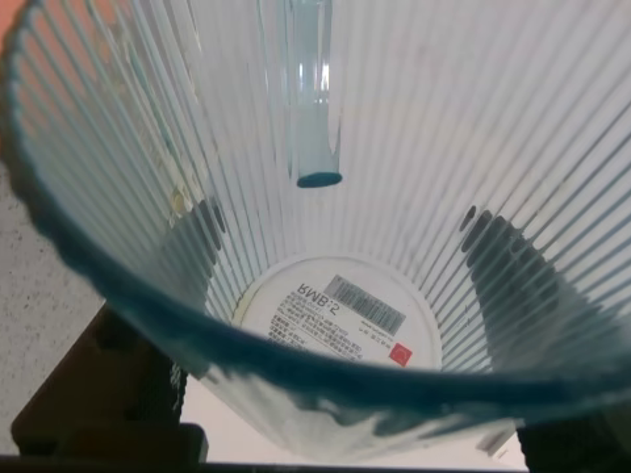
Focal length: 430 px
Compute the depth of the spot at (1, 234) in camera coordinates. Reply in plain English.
From the viewpoint of this photo, the spot at (1, 234) is 22.0 centimeters away.
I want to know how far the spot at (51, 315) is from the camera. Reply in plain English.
The camera depth at the spot at (51, 315) is 30.2 centimeters.
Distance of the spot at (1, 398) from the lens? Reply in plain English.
Along the camera's viewing axis, the spot at (1, 398) is 27.3 centimeters out.
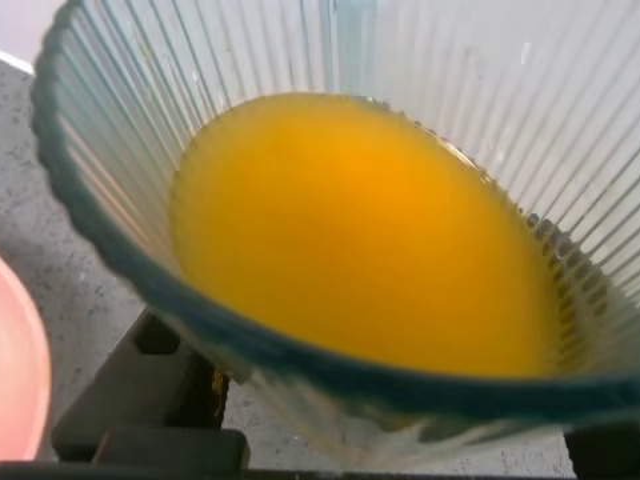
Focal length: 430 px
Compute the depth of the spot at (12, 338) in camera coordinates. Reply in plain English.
From the viewpoint of this photo, the spot at (12, 338) is 15.4 centimeters away.
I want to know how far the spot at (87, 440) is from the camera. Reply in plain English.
The camera depth at the spot at (87, 440) is 6.5 centimeters.
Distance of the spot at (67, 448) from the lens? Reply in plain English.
Along the camera's viewing axis, the spot at (67, 448) is 6.5 centimeters out.
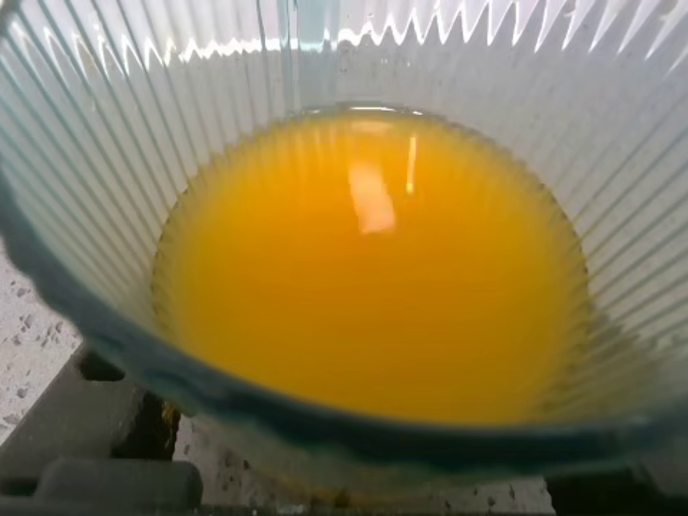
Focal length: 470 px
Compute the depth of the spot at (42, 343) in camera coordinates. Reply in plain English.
From the viewpoint of this photo, the spot at (42, 343) is 13.5 centimeters away.
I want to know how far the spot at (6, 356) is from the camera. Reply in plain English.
The camera depth at the spot at (6, 356) is 13.2 centimeters.
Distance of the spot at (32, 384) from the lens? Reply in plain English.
Along the camera's viewing axis, the spot at (32, 384) is 12.8 centimeters out.
